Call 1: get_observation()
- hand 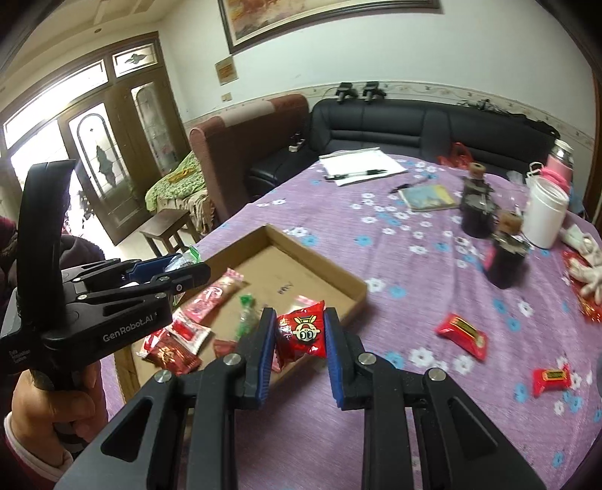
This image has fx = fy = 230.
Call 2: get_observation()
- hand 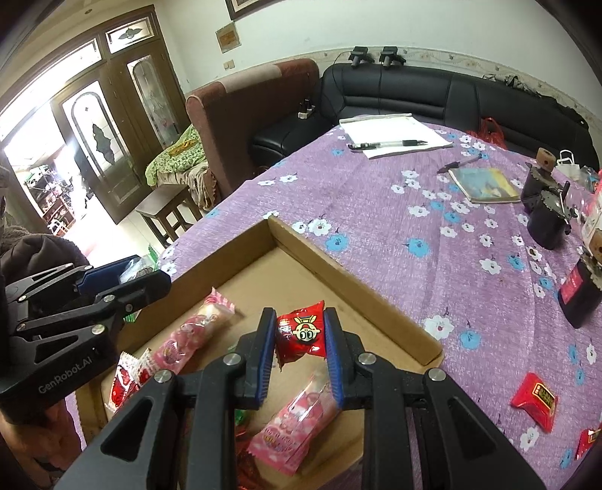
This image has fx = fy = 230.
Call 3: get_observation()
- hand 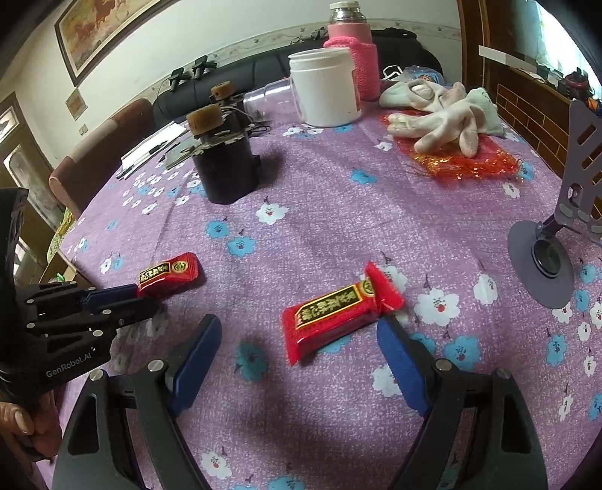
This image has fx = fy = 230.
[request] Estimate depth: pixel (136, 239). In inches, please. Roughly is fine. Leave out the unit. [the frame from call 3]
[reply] 9
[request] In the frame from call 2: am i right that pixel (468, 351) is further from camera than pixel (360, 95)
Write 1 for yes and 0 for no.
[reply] 0
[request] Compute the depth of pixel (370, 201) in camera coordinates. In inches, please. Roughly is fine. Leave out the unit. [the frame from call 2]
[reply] 11
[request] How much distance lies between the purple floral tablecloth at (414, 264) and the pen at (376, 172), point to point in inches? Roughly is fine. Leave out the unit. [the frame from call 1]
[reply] 12
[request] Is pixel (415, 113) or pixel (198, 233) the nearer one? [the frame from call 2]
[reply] pixel (198, 233)
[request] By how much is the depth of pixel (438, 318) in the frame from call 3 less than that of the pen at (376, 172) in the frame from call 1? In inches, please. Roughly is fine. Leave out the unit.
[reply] 16
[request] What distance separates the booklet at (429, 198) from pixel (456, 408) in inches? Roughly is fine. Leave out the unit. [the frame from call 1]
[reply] 17
